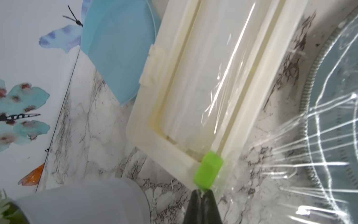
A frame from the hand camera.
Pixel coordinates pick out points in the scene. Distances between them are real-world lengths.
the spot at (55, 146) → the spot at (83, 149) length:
4 inches.
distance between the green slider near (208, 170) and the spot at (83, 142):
12 inches.
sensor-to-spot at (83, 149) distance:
12 inches.
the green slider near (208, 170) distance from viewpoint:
4 inches.
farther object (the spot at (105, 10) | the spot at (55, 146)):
The spot at (55, 146).
